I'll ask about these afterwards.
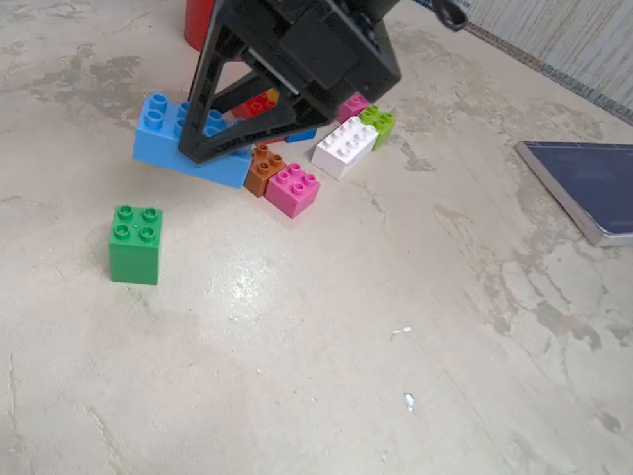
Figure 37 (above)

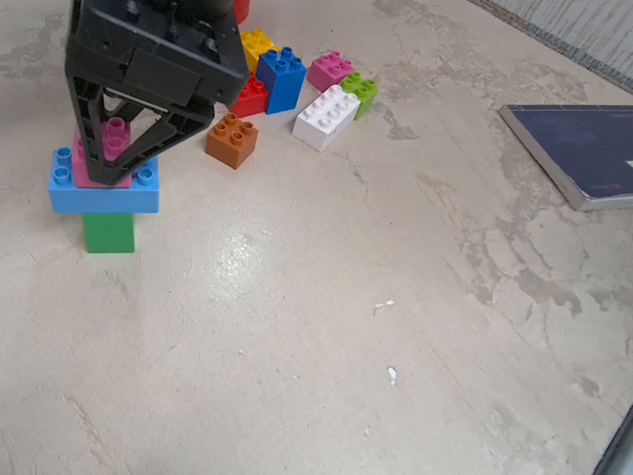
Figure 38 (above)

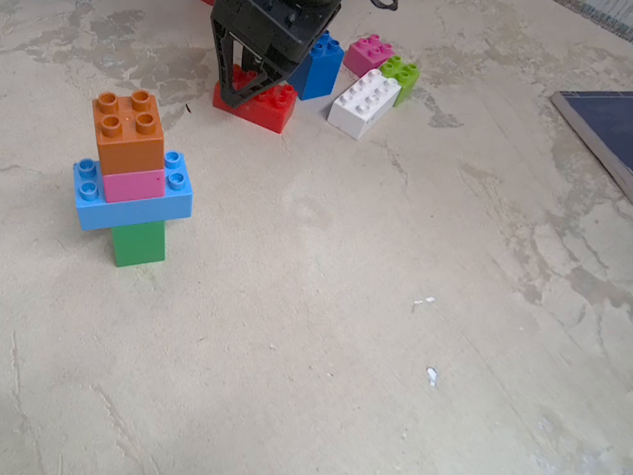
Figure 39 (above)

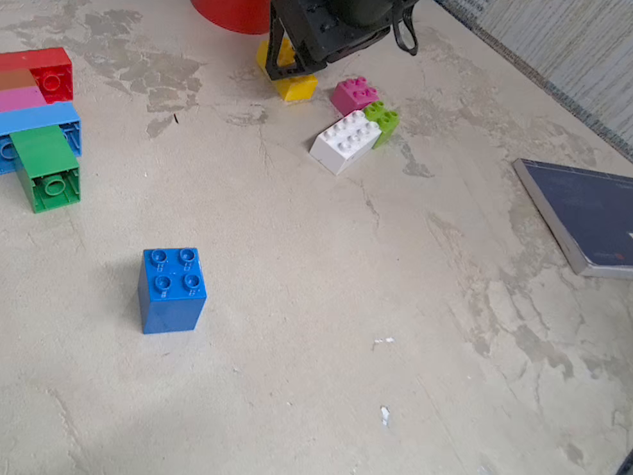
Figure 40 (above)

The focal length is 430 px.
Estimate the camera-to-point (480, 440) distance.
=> 0.290 m
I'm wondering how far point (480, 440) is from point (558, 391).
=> 0.087 m
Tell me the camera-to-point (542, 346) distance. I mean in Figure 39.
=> 0.306 m
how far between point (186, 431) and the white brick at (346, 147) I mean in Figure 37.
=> 0.270 m
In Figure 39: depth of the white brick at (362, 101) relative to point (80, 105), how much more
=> 0.060 m
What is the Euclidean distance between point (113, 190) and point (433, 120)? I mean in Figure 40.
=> 0.349 m
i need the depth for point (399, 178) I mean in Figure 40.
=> 0.420 m
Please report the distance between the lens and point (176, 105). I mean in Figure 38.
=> 0.188 m
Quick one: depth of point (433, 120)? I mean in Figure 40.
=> 0.504 m
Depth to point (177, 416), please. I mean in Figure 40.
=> 0.215 m
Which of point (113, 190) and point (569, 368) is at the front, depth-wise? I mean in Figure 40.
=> Point (113, 190)
